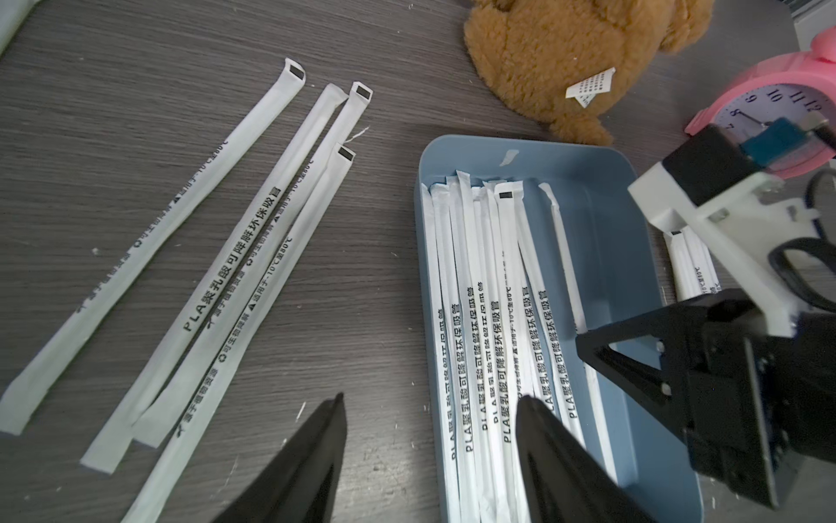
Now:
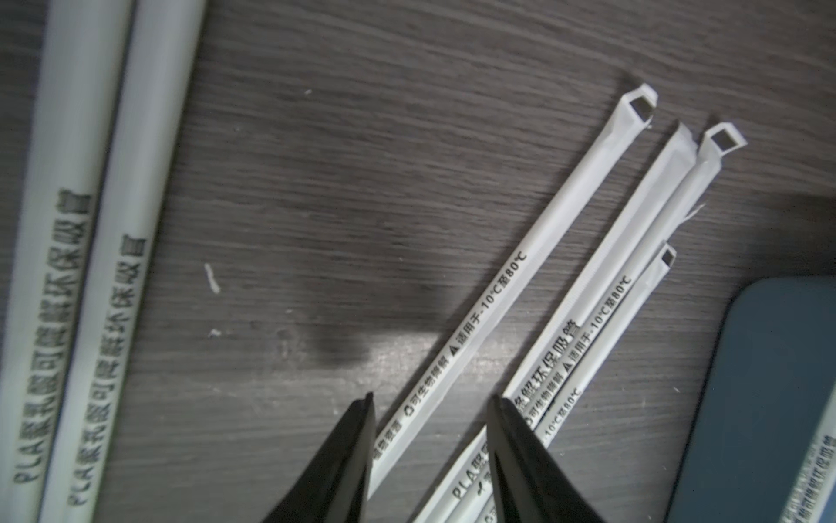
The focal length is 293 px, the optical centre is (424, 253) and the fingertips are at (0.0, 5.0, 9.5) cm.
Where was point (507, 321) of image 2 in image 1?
[227, 192]
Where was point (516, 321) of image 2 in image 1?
[236, 192]
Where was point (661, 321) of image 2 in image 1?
[361, 200]
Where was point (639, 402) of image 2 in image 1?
[363, 263]
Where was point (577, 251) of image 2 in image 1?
[277, 149]
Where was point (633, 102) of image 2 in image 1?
[290, 69]
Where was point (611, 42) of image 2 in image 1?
[275, 47]
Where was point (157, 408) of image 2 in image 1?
out of view
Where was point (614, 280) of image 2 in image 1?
[303, 163]
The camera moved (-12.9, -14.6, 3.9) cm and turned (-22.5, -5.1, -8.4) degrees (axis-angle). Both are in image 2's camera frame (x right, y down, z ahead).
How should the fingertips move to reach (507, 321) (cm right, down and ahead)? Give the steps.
Same point in image 1: (227, 192)
Lens distortion: small
With the camera's turn undone = (227, 192) rotated by (22.5, 5.1, 8.4) degrees = (250, 29)
Parallax in y = 29 − 321 = -292 px
Pixels from centre = 29 − 253 = -224 px
Depth = (focal length × move down − pixels from centre × move ahead) ÷ parallax = (293 × (-14.6) − (-224) × 3.9) ÷ (-292) = (-4277.8 − (-873.6)) ÷ (-292) = -3404.2 ÷ (-292) = 11.7 cm
Right of the camera = (x − centre x) × depth ÷ focal length = (507 − 424) × 11.7 ÷ 293 = 3.3 cm
Down from the camera = (y − centre y) × depth ÷ focal length = (321 − 253) × 11.7 ÷ 293 = 2.7 cm
From the fingertips = (right, down, depth) − fingertips = (3.3, 2.7, 11.7) − (0.0, 5.0, 9.5) = (3.3, -2.3, 2.2) cm
Between the fingers? no
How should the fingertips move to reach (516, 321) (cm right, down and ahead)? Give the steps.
Same point in image 1: (236, 192)
Lens distortion: small
With the camera's turn undone = (236, 192) rotated by (22.5, 5.1, 8.4) degrees = (260, 30)
Parallax in y = 30 − 321 = -291 px
Pixels from centre = 30 − 253 = -223 px
Depth = (focal length × move down − pixels from centre × move ahead) ÷ parallax = (293 × (-14.6) − (-223) × 3.9) ÷ (-291) = (-4277.8 − (-869.7)) ÷ (-291) = -3408.1 ÷ (-291) = 11.7 cm
Right of the camera = (x − centre x) × depth ÷ focal length = (516 − 424) × 11.7 ÷ 293 = 3.7 cm
Down from the camera = (y − centre y) × depth ÷ focal length = (321 − 253) × 11.7 ÷ 293 = 2.7 cm
From the fingertips = (right, down, depth) − fingertips = (3.7, 2.7, 11.7) − (0.0, 5.0, 9.5) = (3.7, -2.3, 2.2) cm
Between the fingers? no
